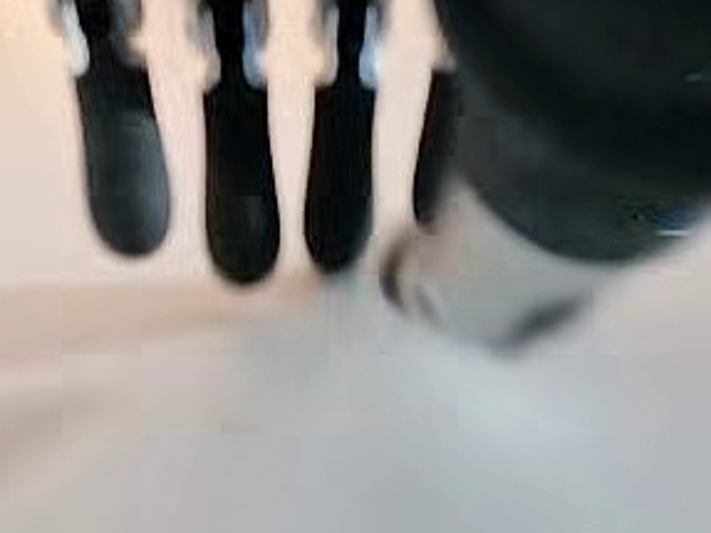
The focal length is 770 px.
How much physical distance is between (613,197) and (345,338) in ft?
0.278

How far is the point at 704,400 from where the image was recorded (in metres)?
0.136

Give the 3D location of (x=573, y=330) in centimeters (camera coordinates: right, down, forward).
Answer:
(4.2, 1.3, 15.2)

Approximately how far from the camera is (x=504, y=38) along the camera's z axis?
6.6 centimetres

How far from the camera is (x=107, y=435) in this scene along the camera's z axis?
0.133 m

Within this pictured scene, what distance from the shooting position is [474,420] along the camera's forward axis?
0.133m

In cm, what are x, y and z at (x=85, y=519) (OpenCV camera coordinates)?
(-4.2, 3.9, 11.7)

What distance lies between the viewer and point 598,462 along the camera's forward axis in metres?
0.125

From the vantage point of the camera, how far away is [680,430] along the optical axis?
130mm

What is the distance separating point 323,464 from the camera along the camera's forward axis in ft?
0.413

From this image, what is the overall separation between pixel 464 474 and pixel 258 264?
2.51 inches

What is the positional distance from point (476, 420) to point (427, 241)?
1.25 inches

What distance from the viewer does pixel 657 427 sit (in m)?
0.131

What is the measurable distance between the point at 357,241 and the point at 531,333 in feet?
0.162

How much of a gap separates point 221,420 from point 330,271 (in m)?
0.050

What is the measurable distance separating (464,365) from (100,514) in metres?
0.069

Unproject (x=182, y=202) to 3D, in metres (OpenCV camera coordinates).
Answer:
(-0.047, -0.018, 0.209)

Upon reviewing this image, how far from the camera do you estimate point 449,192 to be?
11.1 cm
